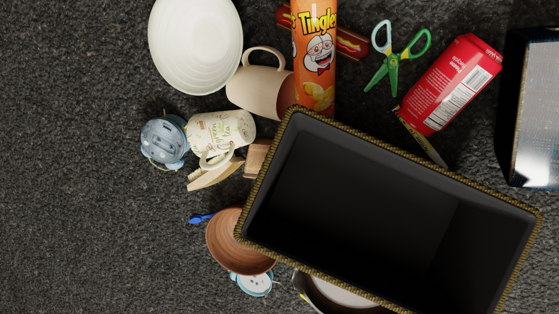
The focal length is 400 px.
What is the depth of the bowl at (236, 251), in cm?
77.4
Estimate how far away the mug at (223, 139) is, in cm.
67.9
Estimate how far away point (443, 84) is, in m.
0.537
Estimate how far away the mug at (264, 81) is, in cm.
64.2
